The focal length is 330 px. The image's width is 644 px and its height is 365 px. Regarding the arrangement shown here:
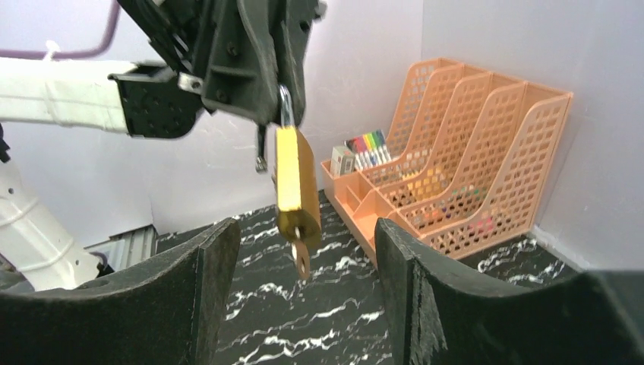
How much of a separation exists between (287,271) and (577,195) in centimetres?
52.6

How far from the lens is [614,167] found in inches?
19.34

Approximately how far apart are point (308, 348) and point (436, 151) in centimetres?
44.6

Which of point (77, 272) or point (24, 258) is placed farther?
point (77, 272)

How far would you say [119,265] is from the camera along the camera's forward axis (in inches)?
27.23

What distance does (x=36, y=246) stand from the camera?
1.297 feet

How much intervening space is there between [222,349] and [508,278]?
22.70 inches

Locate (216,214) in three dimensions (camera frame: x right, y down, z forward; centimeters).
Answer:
(-26.7, 7.3, 83.2)

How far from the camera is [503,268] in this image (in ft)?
1.889

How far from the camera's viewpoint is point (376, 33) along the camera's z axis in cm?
75.2

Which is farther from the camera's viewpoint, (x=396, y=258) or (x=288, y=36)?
(x=288, y=36)

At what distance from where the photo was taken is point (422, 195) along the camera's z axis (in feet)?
2.389

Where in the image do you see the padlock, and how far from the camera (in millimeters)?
(292, 185), 129 millimeters

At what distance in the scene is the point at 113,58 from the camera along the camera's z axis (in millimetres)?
594

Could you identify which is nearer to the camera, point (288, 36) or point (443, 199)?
point (288, 36)

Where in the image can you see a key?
(301, 258)

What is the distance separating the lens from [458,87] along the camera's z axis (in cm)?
61.5

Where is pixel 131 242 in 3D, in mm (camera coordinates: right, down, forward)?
(-439, 131, 749)

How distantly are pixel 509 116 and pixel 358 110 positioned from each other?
0.355 metres
